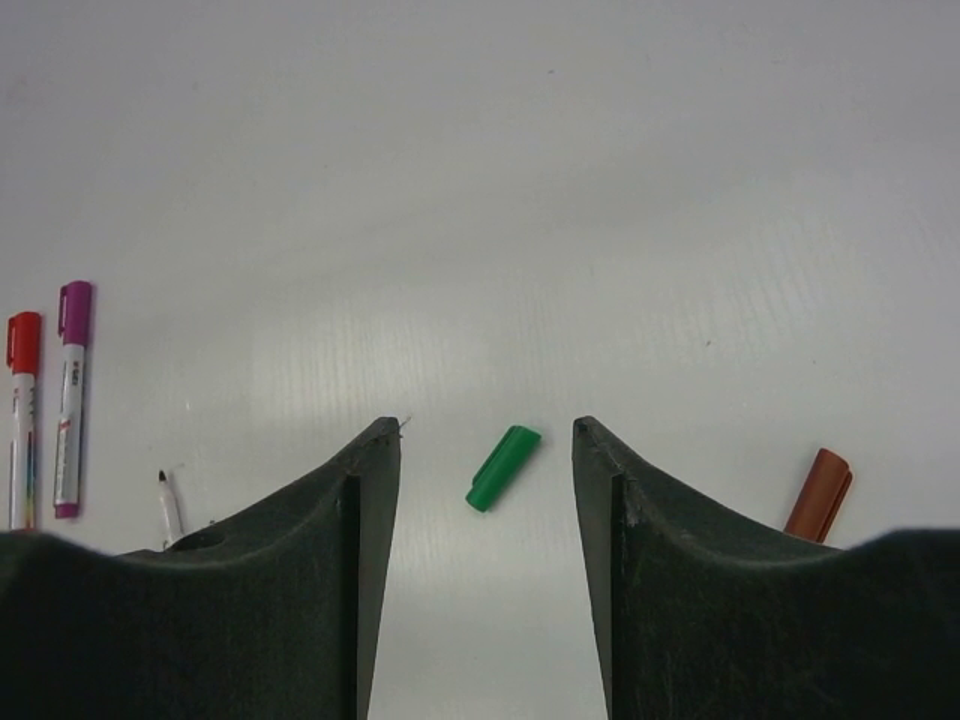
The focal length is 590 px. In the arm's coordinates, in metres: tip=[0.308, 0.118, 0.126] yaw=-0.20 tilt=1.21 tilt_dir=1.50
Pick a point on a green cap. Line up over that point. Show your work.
Green cap: pixel (521, 441)
Where the gripper would land: (568, 477)
Error right in the image ≈ -0.018 m
Error up in the image ≈ 0.015 m
Image right, in the arm's axes = (cos(yaw), sin(yaw)) = (cos(-0.20), sin(-0.20)) = (0.980, -0.199)
Image up, in the arm's axes = (-sin(yaw), cos(yaw)) = (0.199, 0.980)
Move = error right · image right + error up · image up = -0.018 · (0.980, -0.199) + 0.015 · (0.199, 0.980) = (-0.015, 0.018) m
New position = tip + move = (0.308, 0.118) + (-0.015, 0.018) = (0.293, 0.136) m
Distance to move = √((-0.015)² + 0.018²) = 0.023 m
Lined up to begin with (within 0.02 m)? 0.023 ≥ 0.02, so no
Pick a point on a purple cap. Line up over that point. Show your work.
Purple cap: pixel (78, 293)
Where the gripper would land: (568, 477)
Error right in the image ≈ -0.289 m
Error up in the image ≈ 0.117 m
Image right, in the arm's axes = (cos(yaw), sin(yaw)) = (cos(-0.20), sin(-0.20)) = (0.980, -0.199)
Image up, in the arm's axes = (-sin(yaw), cos(yaw)) = (0.199, 0.980)
Move = error right · image right + error up · image up = -0.289 · (0.980, -0.199) + 0.117 · (0.199, 0.980) = (-0.260, 0.172) m
New position = tip + move = (0.308, 0.118) + (-0.260, 0.172) = (0.048, 0.290) m
Distance to move = √((-0.260)² + 0.172²) = 0.312 m
Lined up to begin with (within 0.02 m)? 0.312 ≥ 0.02, so no
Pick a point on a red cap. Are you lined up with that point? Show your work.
Red cap: pixel (24, 323)
Where the gripper would land: (568, 477)
Error right in the image ≈ -0.327 m
Error up in the image ≈ 0.102 m
Image right, in the arm's axes = (cos(yaw), sin(yaw)) = (cos(-0.20), sin(-0.20)) = (0.980, -0.199)
Image up, in the arm's axes = (-sin(yaw), cos(yaw)) = (0.199, 0.980)
Move = error right · image right + error up · image up = -0.327 · (0.980, -0.199) + 0.102 · (0.199, 0.980) = (-0.300, 0.165) m
New position = tip + move = (0.308, 0.118) + (-0.300, 0.165) = (0.008, 0.283) m
Distance to move = √((-0.300)² + 0.165²) = 0.342 m
Lined up (within 0.02 m)? 0.342 ≥ 0.02, so no
